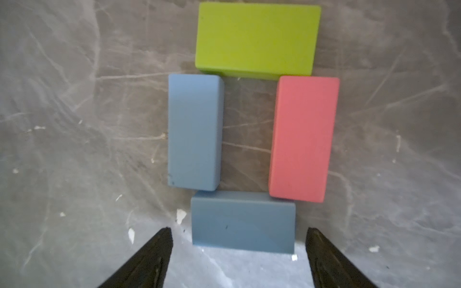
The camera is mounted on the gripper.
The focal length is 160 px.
Q: Sorting by position in the frame with the highest in the image listed first, which of the pink block at pixel 306,101 or the green block at pixel 257,40 comes first?
A: The green block
Q: If the image were cropped to keep only x < width / 2, would the pink block at pixel 306,101 be cut out?
A: Yes
Q: To place a cup beside the sky blue side block at pixel 196,92 on the side away from the pink block at pixel 306,101, should it go left or right of the sky blue side block at pixel 196,92 in the image?
A: Left
